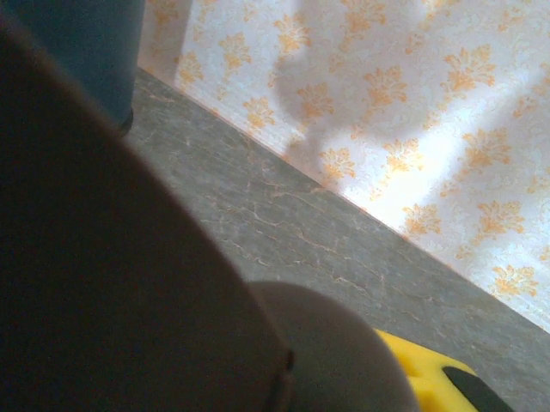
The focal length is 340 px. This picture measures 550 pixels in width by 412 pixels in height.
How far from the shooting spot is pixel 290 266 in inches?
13.96

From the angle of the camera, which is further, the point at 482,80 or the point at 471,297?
the point at 471,297

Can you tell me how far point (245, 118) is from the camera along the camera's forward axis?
528 millimetres

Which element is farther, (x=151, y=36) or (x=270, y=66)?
(x=151, y=36)

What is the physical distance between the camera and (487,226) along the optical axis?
0.435m

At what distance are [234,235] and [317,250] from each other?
0.101m

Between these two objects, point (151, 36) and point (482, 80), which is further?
point (151, 36)

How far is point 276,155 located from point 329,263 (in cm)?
20.4

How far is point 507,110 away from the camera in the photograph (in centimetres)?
37.6

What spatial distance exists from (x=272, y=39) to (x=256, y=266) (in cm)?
31.5

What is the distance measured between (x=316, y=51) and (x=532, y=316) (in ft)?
1.520

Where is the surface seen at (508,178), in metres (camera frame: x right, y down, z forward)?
(0.278, -0.029, 0.402)

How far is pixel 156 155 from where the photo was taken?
402 millimetres

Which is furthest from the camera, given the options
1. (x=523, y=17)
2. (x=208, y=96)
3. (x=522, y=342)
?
(x=208, y=96)

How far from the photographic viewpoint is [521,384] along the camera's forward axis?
0.360m

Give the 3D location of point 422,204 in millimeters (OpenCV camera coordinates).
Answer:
(198, 2, 461)

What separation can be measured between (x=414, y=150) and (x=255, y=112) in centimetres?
23.8

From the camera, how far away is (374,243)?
1.461 ft

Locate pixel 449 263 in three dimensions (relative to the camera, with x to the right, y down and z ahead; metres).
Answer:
(0.244, 0.087, 0.477)

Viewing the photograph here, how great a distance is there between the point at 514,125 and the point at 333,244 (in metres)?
0.247

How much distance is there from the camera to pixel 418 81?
40.3cm

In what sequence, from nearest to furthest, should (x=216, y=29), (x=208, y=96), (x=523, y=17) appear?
(x=523, y=17)
(x=216, y=29)
(x=208, y=96)

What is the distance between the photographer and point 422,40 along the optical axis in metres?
0.385
